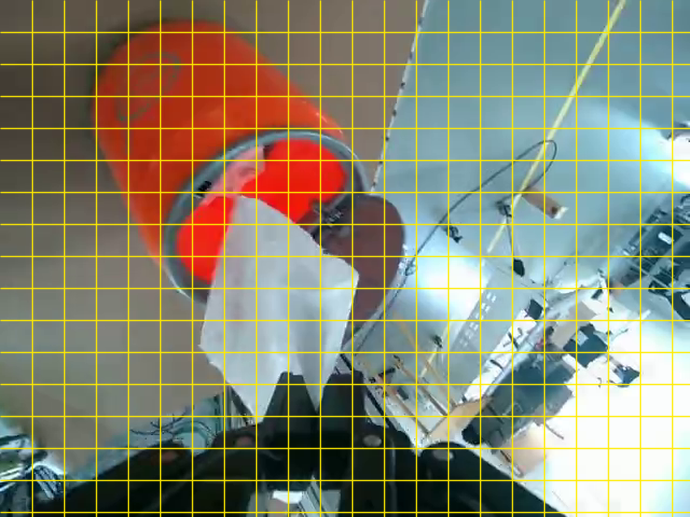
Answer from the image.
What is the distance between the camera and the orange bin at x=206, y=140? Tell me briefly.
Estimated at 0.26 metres.

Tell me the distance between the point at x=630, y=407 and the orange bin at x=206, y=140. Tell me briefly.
Close to 5.38 metres.

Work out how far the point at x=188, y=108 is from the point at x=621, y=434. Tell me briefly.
It comes to 5.24 metres.

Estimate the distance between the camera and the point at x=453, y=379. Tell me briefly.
Around 2.80 metres.

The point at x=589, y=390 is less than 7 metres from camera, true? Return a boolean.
True

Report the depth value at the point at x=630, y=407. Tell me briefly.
Somewhere near 4.38 metres.

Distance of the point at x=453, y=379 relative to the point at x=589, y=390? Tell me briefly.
Straight line: 2.58 metres.

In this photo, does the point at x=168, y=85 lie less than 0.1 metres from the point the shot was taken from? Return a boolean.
False

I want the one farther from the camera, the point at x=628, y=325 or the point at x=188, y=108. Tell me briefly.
The point at x=628, y=325 is deeper.

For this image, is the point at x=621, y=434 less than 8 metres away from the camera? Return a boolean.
True

